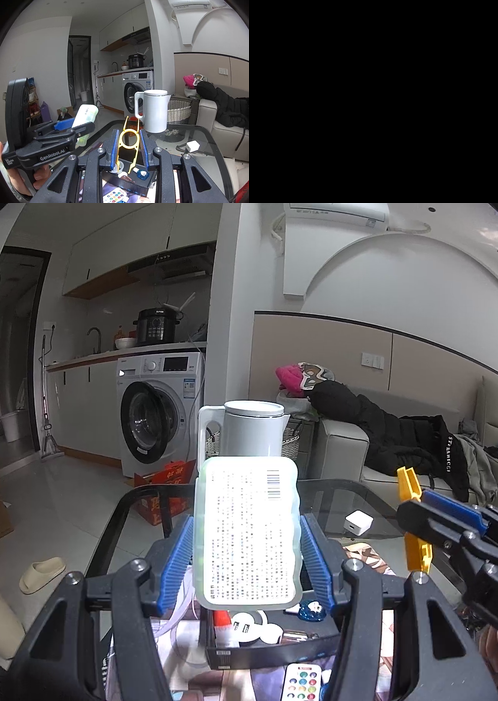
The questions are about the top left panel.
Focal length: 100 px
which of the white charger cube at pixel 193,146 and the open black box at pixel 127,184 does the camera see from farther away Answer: the white charger cube
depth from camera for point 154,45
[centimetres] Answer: 105.5 centimetres
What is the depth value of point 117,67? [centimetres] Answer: 248.6 centimetres
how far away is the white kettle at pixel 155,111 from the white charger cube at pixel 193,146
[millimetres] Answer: 261 millimetres
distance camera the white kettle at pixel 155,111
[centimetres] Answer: 48.4 centimetres
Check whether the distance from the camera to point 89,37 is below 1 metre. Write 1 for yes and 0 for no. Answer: 0
